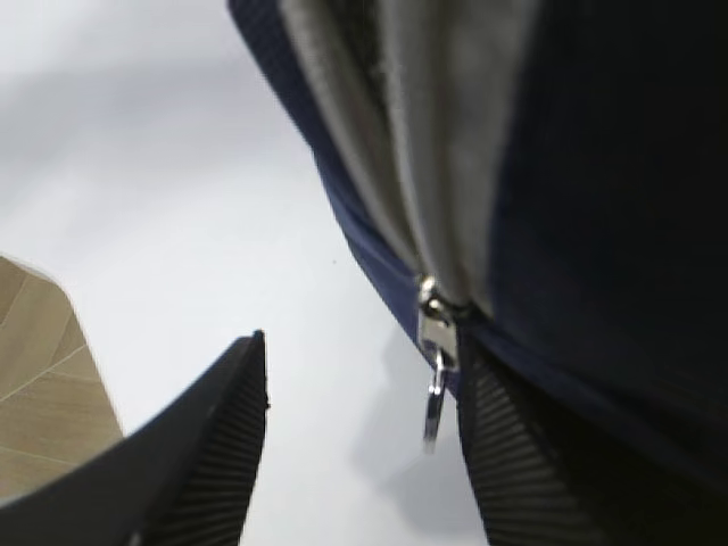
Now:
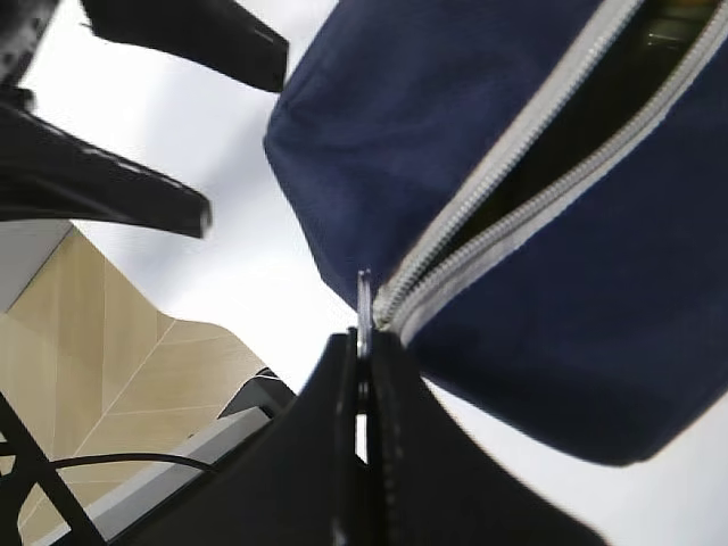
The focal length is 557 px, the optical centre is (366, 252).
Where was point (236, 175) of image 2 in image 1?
[180, 82]
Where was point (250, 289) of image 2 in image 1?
[130, 238]
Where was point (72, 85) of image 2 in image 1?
out of view
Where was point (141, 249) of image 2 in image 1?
[1, 145]
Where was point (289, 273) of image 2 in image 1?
[200, 229]
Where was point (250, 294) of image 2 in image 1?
[127, 244]
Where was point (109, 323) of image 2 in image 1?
[4, 332]
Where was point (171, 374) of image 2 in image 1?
[46, 413]
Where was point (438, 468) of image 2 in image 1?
on the gripper
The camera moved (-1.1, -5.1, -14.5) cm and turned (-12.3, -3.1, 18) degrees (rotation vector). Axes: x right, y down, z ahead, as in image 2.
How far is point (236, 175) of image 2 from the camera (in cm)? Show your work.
Same point in image 1: (180, 82)
Lens distortion: small
Corrected for the turn = (180, 82) rotated by (12.3, 3.1, -18) degrees = (134, 15)
Shift in y = 15 - 175 = -160 px
Pixels from centre = 15 - 252 = -237 px
Depth = (focal length · move down - pixels from centre · move ahead) / shift = (557 · (-5.1) - (-237) · (-14.5)) / (-160) = (-2840.7 - 3436.5) / (-160) = -6277.2 / (-160) = 39.2 cm
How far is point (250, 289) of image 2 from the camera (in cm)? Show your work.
Same point in image 1: (130, 238)
Lens distortion: small
Corrected for the turn = (130, 238) rotated by (12.3, 3.1, -18) degrees = (150, 189)
Shift in x = 150 - 250 = -100 px
Pixels from centre = 150 - 366 = -216 px
Depth = (focal length · move right - pixels from centre · move ahead) / shift = (557 · (-1.1) - (-216) · (-14.5)) / (-100) = (-612.7 - 3132) / (-100) = -3744.7 / (-100) = 37.4 cm
